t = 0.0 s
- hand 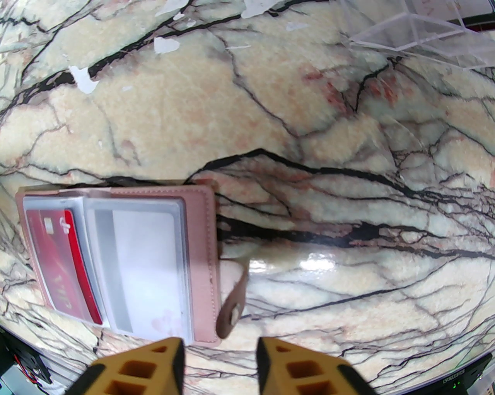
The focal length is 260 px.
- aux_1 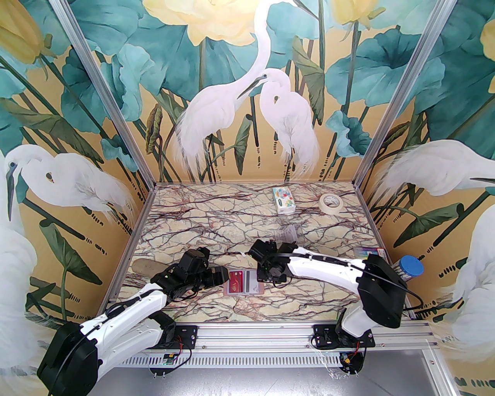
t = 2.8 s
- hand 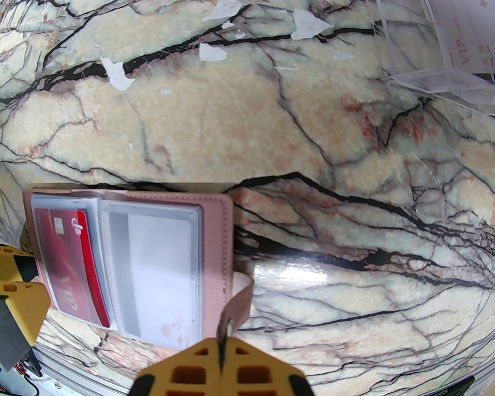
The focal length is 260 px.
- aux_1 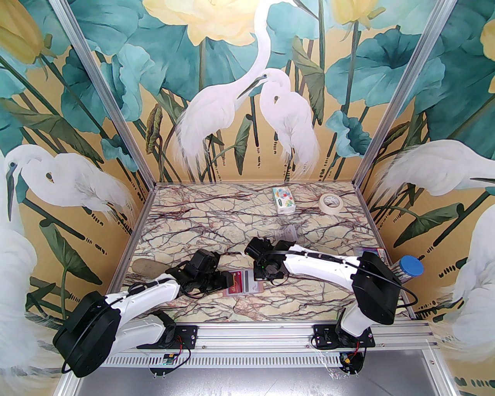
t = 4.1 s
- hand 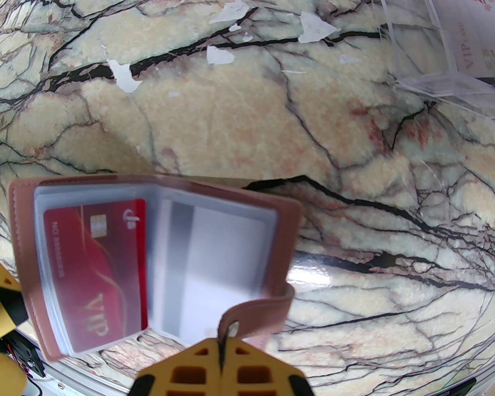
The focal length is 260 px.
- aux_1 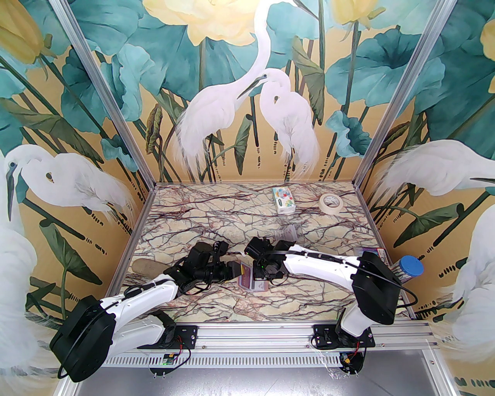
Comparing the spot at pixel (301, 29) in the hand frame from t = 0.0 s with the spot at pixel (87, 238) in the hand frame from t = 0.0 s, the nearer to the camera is the spot at pixel (301, 29) in the hand frame from t = 0.0 s.
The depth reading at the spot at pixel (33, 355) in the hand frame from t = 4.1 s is 20 cm.
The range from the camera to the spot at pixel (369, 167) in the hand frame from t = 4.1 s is 12 cm.
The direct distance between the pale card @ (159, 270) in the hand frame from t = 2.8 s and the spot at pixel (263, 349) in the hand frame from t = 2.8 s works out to 9 cm.
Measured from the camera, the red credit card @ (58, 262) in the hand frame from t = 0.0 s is 15 cm away.
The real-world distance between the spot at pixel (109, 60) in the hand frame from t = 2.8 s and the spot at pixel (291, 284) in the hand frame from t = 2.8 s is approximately 17 cm.
